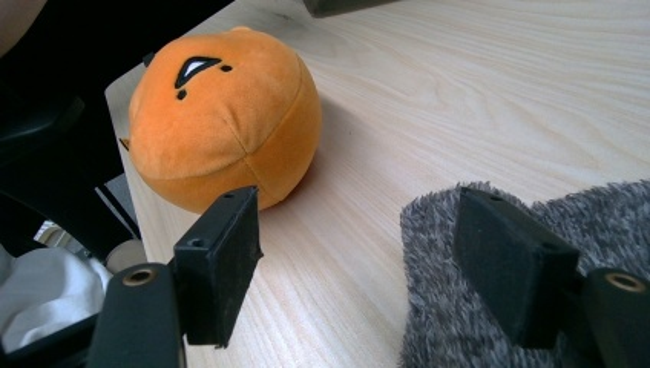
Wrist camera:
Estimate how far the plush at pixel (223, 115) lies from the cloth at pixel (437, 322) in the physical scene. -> about 13.3 cm
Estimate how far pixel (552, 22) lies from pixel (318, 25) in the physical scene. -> about 23.8 cm
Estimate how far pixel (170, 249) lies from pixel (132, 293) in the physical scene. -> about 19.9 cm
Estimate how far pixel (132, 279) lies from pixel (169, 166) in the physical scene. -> about 11.9 cm
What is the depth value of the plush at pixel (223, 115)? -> about 16.5 cm
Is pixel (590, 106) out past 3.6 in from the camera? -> yes
